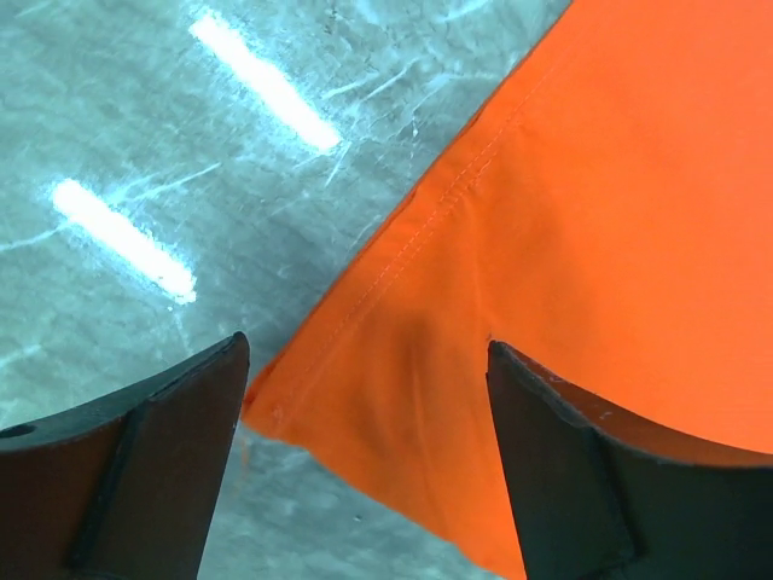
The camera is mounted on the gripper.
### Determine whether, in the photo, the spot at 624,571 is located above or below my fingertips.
In the photo, the spot at 624,571 is below the fingertips.

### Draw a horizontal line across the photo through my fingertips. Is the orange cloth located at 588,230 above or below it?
In the photo, the orange cloth located at 588,230 is above the fingertips.

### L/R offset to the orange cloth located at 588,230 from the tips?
To be in line with the orange cloth located at 588,230, the fingertips should slide 10 centimetres right.

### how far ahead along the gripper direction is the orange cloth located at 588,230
Along the tool axis, the orange cloth located at 588,230 sits beyond the tool tip by 9 centimetres.

